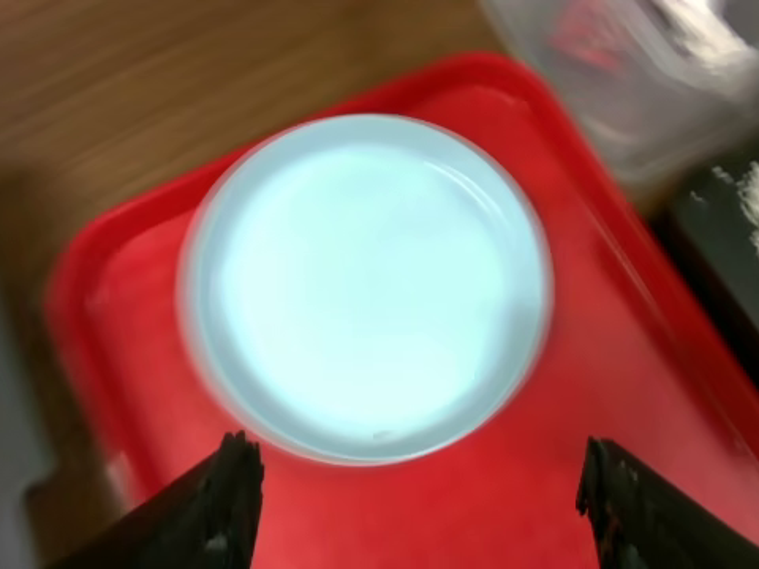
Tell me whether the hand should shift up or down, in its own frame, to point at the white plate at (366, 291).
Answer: down
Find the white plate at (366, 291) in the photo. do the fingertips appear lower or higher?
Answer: lower
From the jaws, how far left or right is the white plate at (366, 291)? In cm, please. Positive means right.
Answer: -3.2
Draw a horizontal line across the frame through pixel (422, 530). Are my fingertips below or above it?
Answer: above
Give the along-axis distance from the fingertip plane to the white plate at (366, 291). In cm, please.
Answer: 17.8
